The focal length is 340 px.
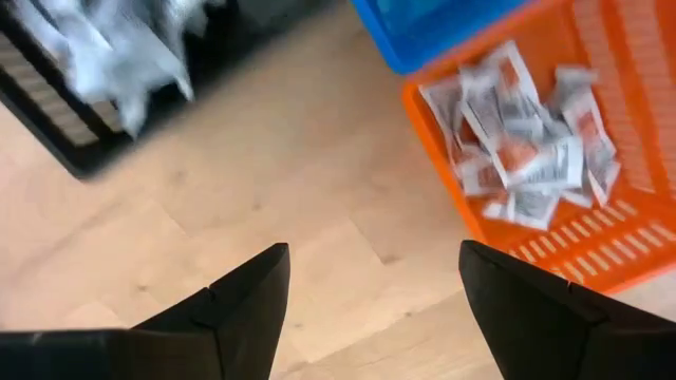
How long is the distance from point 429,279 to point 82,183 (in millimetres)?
242

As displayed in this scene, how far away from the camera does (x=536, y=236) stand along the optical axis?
0.22 meters

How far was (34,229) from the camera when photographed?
0.23 metres

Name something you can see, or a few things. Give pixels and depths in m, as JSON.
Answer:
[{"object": "black basket", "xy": [74, 117], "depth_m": 0.170}]

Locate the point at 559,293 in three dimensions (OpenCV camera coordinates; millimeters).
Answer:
(44, 20, 68)

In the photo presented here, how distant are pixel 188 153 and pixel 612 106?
247mm

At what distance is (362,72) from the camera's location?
19.4 centimetres

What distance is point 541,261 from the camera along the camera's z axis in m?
0.21

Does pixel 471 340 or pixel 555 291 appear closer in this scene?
pixel 555 291

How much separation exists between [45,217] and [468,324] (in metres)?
0.31

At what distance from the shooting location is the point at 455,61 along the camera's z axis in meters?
0.18

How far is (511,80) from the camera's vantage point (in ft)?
0.59

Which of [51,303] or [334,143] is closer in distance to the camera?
[334,143]

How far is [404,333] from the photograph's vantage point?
0.26m

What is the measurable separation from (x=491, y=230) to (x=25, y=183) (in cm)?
30.4

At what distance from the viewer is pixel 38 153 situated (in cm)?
21.2

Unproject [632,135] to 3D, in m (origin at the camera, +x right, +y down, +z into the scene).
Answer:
(0.160, -0.032, 0.186)

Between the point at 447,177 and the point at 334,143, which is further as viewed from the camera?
the point at 334,143
